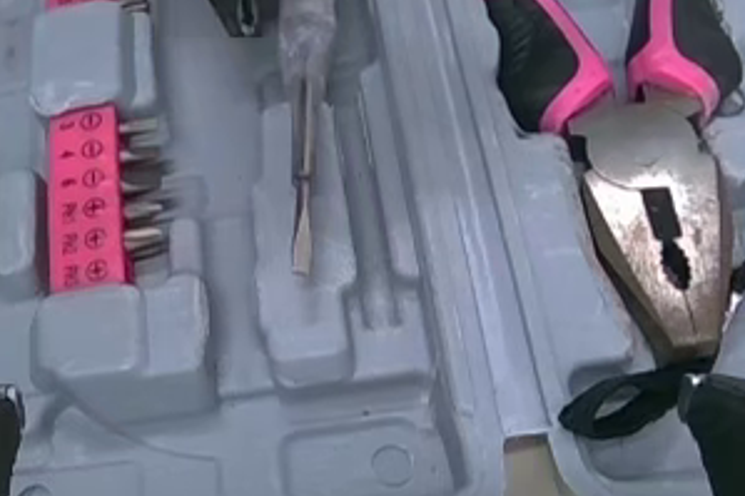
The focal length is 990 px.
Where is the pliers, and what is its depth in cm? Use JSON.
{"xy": [656, 203], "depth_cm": 19.1}
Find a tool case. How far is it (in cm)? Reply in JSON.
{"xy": [245, 422], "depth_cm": 19.2}
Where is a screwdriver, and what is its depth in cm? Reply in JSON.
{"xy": [307, 28], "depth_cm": 22.3}
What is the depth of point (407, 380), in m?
0.187
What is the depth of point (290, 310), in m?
0.192
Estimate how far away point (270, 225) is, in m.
0.201
